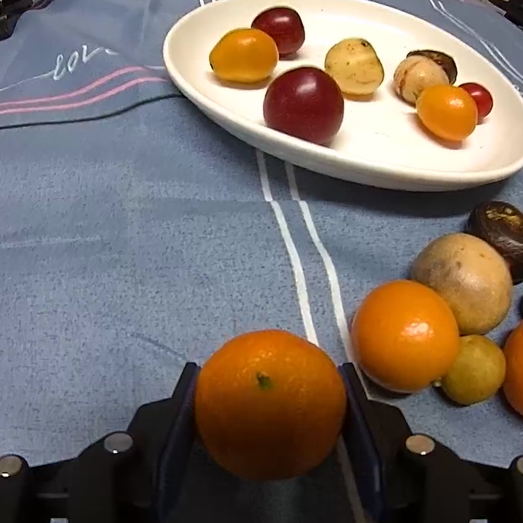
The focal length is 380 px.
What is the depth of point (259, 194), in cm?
18.2
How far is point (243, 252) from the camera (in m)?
0.159
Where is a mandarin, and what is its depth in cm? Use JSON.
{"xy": [268, 394], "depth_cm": 9.2}
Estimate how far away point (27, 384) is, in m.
0.120
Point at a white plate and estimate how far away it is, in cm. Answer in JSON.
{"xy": [382, 145], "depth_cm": 20.2}
